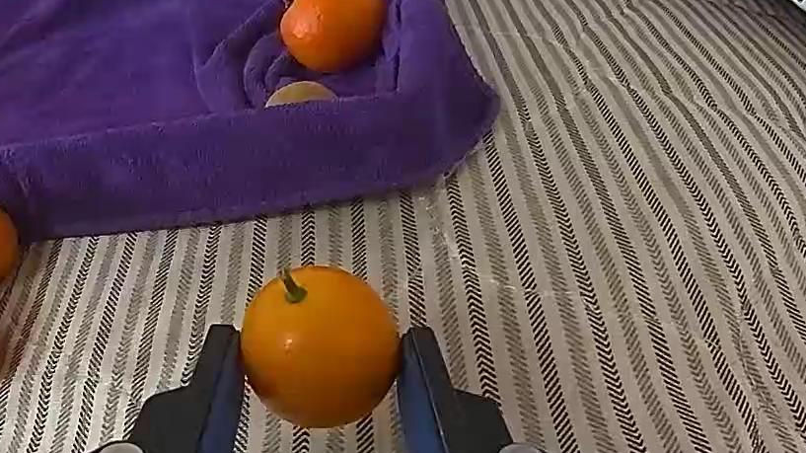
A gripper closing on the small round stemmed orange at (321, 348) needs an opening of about 30 millimetres.
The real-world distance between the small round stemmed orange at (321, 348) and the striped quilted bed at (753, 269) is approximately 134 millimetres.
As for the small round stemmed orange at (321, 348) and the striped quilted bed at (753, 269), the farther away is the striped quilted bed.
